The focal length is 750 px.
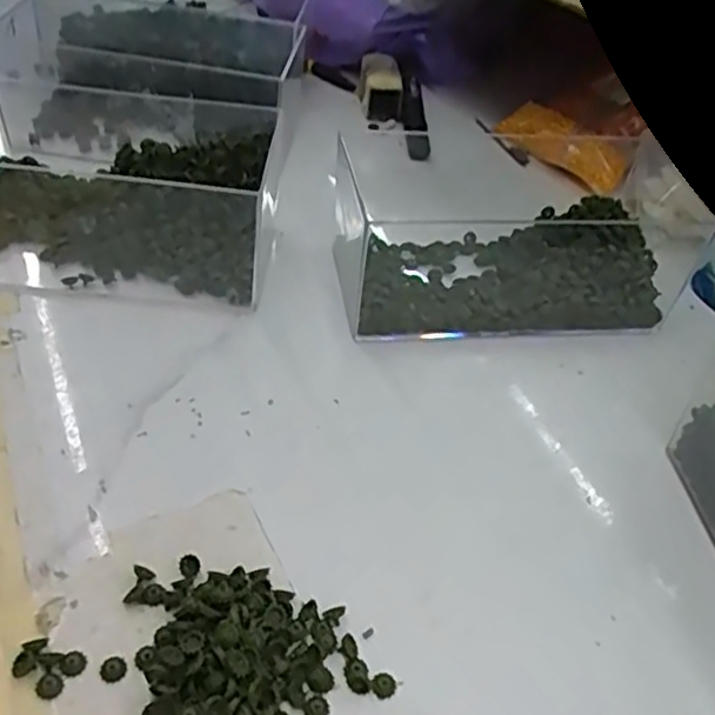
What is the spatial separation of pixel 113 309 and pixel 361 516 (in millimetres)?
171

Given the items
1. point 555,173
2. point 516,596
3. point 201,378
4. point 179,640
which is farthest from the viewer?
point 555,173

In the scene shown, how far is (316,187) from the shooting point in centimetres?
46.0

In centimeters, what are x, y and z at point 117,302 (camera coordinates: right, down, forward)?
(-12.3, -2.8, 38.2)

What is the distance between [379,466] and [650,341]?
0.174 m

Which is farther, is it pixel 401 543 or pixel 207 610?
pixel 401 543

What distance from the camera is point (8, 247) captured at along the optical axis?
1.296ft

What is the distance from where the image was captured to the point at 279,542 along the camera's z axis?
0.290m

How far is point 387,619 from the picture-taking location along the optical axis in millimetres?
272

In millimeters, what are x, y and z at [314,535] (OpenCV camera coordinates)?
(-17, 70, 293)

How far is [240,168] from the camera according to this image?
15.70 inches

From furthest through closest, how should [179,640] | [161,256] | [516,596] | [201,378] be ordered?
[161,256]
[201,378]
[516,596]
[179,640]

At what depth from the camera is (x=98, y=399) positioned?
329 millimetres

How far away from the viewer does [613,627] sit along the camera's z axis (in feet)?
0.916

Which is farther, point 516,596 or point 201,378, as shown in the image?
point 201,378

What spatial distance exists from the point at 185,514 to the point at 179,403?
0.199 ft

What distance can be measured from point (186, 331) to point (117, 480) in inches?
3.62

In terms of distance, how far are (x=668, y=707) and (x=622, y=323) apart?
0.199 m

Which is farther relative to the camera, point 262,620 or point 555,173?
point 555,173

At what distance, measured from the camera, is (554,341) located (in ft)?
1.267

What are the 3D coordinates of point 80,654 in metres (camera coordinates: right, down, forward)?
(-0.093, 0.099, 0.250)

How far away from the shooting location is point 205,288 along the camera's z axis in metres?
0.384

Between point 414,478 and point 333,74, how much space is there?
40.4 centimetres
